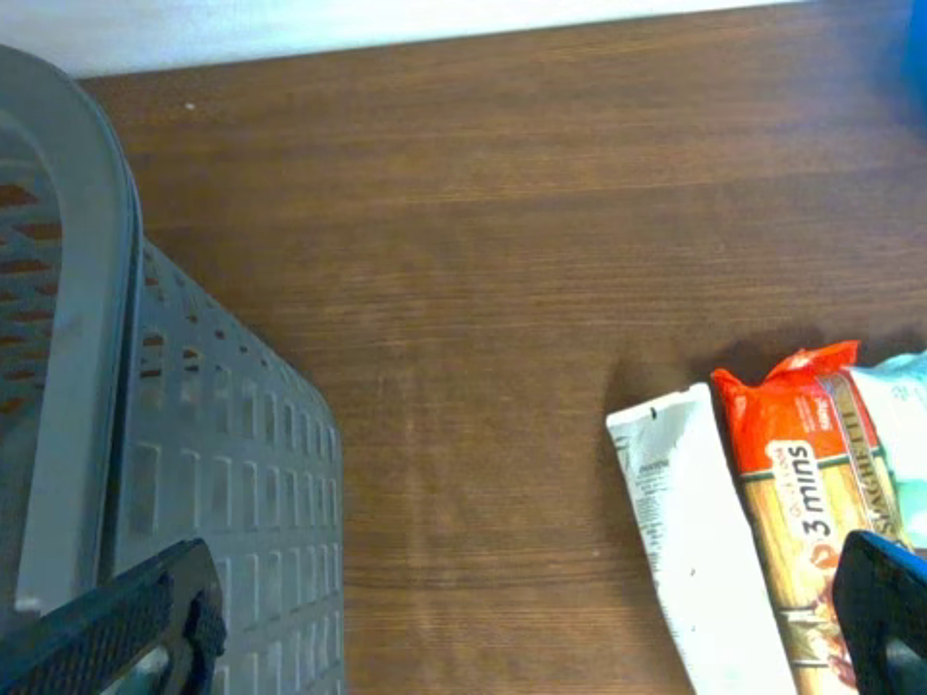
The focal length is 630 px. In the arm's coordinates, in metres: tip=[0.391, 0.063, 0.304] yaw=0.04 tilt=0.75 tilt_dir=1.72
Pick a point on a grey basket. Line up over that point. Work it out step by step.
Grey basket: pixel (124, 433)
Where the gripper would land: (581, 543)
Gap right in the picture ≈ -0.101 m
Gap up in the picture ≈ 0.027 m
Picture right, in the arm's axes = (cos(yaw), sin(yaw)) = (cos(0.04), sin(0.04)) = (0.999, 0.040)
Picture up, in the arm's axes = (-sin(yaw), cos(yaw)) = (-0.040, 0.999)
Move = gap right · picture right + gap up · picture up = -0.101 · (0.999, 0.040) + 0.027 · (-0.040, 0.999) = (-0.102, 0.023) m
Target = tip + move = (0.391, 0.063) + (-0.102, 0.023) = (0.289, 0.086) m
Distance to move = √((-0.102)² + 0.023²) = 0.105 m
Lined up already (within 0.02 m)? 0.105 ≥ 0.02, so no
